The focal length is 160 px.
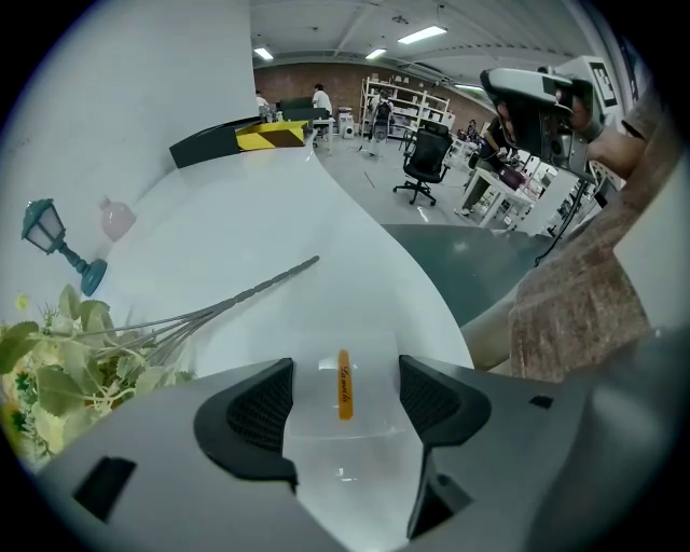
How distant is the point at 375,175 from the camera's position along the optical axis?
2.60 meters

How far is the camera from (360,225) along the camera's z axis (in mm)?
189

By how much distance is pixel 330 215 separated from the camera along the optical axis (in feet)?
0.64

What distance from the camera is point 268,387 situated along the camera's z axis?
0.06 m

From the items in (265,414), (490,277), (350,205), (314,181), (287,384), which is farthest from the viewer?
(490,277)

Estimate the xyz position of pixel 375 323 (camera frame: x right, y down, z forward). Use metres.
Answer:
(0.024, 0.037, 0.126)

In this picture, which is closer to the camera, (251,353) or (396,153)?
(251,353)

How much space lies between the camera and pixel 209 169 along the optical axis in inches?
11.36

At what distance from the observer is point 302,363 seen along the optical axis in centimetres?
10.1

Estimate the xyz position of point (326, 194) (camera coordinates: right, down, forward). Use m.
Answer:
(-0.028, -0.124, 0.223)

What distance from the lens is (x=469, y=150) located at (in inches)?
128.91

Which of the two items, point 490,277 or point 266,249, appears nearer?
point 266,249

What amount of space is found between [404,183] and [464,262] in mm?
1687

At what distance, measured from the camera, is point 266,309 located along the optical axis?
12.5 cm

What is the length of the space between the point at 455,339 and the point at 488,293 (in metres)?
1.62

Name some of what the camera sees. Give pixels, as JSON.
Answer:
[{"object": "flowers", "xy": [64, 367]}, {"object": "clear makeup", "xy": [345, 377]}]

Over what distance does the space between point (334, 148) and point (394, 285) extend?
15.271 ft

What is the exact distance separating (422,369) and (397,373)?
0.090 ft
